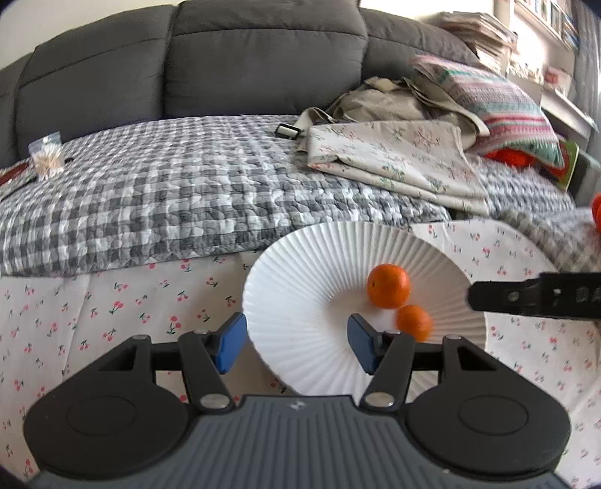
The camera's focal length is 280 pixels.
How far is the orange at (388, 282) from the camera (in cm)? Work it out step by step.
Actual size: about 4.0 cm
Edges: (388, 263), (388, 308)
Apparent size = 308 - 263 = 45 px
Depth = focal length * actual size / apparent size = 280 * 4.0 / 45 = 24.9 cm
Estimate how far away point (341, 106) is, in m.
0.647
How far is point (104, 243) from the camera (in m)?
0.276
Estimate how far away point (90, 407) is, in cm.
4.6
